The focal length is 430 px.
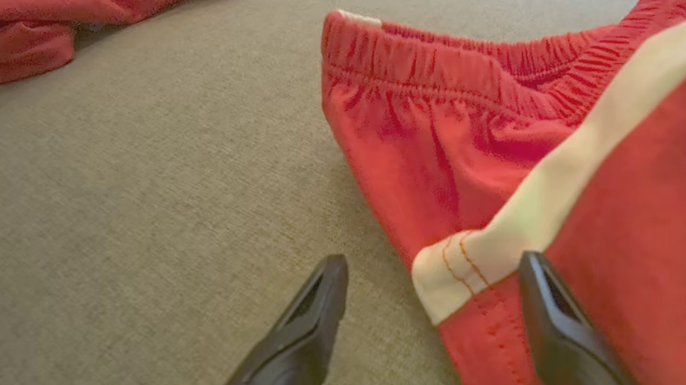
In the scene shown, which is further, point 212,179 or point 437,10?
point 437,10

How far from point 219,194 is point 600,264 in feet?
0.444

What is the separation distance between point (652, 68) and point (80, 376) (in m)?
0.171

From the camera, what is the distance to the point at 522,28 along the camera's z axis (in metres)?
0.227

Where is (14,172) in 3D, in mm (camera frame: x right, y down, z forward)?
(-144, -8, 217)

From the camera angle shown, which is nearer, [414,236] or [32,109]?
[414,236]

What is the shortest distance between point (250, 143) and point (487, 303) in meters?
0.127

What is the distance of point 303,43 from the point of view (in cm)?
24.9

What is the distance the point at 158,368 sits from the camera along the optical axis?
0.421ft

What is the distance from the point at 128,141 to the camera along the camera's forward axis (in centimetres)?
21.1

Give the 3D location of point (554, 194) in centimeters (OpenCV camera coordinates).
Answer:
(4.9, 0.0, 9.3)

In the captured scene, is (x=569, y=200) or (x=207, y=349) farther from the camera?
(x=207, y=349)

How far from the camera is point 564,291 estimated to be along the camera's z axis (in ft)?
0.252

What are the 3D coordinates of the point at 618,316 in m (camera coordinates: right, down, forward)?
(0.054, 0.025, 0.075)

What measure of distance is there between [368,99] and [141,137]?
122mm

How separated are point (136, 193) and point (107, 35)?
177 mm

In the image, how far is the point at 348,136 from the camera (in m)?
0.139

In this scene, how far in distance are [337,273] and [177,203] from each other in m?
0.100

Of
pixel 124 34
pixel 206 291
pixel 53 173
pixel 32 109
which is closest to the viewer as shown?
pixel 206 291

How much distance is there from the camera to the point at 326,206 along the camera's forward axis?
0.506 feet

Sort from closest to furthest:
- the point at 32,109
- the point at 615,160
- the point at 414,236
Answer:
the point at 615,160 → the point at 414,236 → the point at 32,109

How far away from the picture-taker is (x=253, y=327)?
0.420 feet

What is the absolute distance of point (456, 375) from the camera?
10.2 cm
